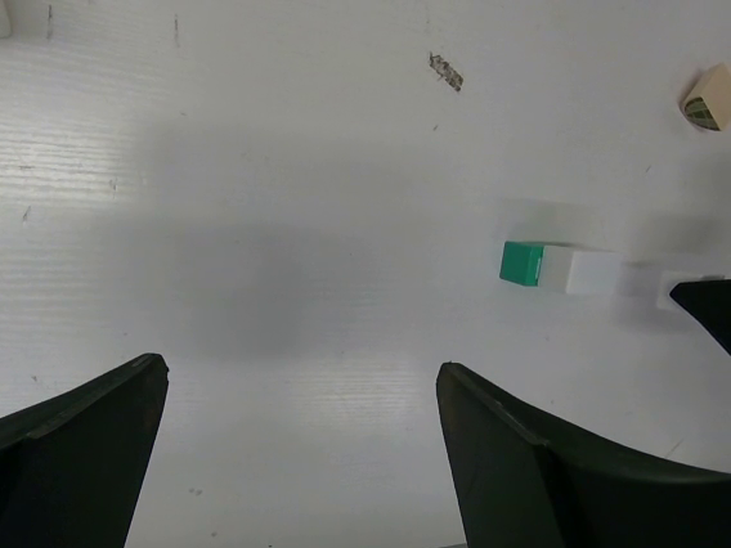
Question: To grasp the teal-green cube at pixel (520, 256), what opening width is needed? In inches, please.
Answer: Close to 1.2 inches.

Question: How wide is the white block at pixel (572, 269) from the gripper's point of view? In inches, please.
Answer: The white block at pixel (572, 269): about 1.2 inches.

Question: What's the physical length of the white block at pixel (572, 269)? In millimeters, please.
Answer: About 54 millimeters, I think.

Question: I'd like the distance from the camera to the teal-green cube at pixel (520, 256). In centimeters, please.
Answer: 37.4 centimeters from the camera.

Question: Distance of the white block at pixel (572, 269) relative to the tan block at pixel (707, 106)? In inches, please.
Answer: They're about 7.5 inches apart.

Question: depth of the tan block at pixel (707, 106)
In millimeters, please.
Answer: Roughly 389 millimeters.

